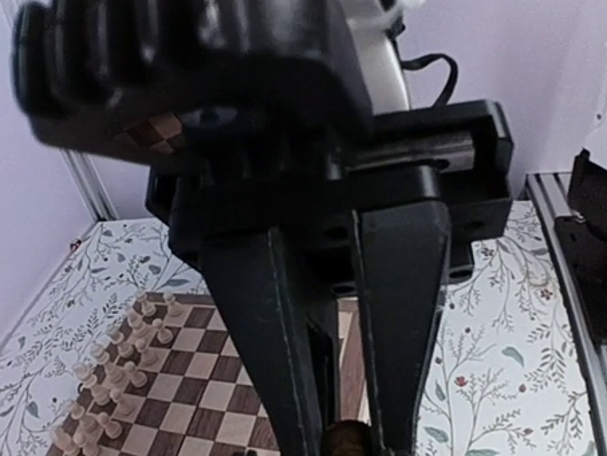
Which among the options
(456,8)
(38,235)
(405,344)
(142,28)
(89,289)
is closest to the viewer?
(142,28)

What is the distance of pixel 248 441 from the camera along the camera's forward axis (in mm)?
346

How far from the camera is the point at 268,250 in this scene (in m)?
0.10

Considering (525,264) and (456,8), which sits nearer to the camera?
(525,264)

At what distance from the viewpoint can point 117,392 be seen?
0.38 meters

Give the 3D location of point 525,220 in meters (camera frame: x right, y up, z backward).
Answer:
(0.283, 0.011, -0.536)

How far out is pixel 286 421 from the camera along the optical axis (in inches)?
3.96

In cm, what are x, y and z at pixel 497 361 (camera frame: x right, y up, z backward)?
(18.0, -12.3, -38.5)

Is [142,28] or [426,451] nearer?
[142,28]

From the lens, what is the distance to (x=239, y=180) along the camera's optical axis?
0.11m

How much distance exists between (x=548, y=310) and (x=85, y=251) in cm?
66.8

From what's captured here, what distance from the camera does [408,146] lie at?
0.11 m

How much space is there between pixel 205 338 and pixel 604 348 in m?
0.40

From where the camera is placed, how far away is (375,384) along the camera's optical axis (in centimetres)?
9.7

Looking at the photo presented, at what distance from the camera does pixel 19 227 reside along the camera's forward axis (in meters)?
0.62

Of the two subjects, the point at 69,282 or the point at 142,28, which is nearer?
the point at 142,28

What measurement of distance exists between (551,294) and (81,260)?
0.66 metres

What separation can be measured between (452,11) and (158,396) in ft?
1.80

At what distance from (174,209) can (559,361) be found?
389 mm

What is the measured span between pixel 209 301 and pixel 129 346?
10.3cm

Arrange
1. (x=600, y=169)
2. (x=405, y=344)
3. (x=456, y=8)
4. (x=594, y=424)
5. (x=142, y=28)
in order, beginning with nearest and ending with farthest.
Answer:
(x=142, y=28)
(x=405, y=344)
(x=594, y=424)
(x=600, y=169)
(x=456, y=8)

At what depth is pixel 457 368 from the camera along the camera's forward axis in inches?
15.36

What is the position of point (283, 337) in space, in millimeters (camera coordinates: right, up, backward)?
(-5, -25, -102)
